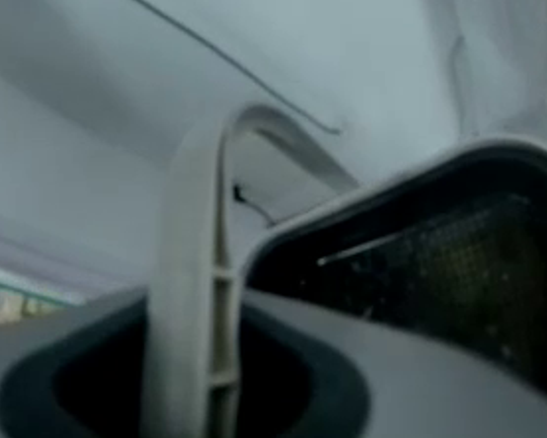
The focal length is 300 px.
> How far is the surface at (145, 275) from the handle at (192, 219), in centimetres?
Estimated: 45.6 centimetres.
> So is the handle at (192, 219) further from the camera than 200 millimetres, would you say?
no
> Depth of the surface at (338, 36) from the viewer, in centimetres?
Looks like 38.9 centimetres.
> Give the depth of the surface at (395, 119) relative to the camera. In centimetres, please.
Approximately 56.7 centimetres.
